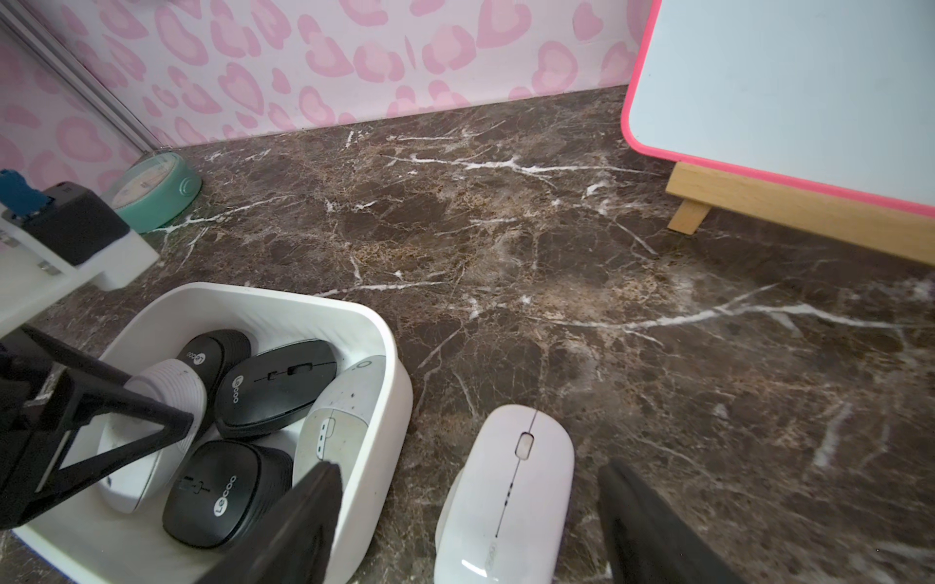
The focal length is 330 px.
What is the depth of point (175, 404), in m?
0.23
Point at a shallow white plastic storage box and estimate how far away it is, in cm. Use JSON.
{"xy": [99, 544], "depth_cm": 19.4}
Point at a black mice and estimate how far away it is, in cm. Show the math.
Pixel: (271, 388)
Edges: (262, 353), (287, 425)
Apparent size = √((287 - 262)² + (425 - 353)²) = 76 px
Real size ≈ 5.7 cm
Distance from the camera = focal length · real size / apparent size = 330 · 5.7 / 76 = 24.8 cm
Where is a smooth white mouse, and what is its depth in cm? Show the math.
Pixel: (501, 521)
Edges: (450, 489), (565, 512)
Apparent size = √((565 - 450)² + (512 - 489)²) = 117 px
Real size ≈ 6.2 cm
Distance from the camera = focal length · real size / apparent size = 330 · 6.2 / 117 = 17.5 cm
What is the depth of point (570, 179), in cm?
32.9
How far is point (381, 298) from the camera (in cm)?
30.4
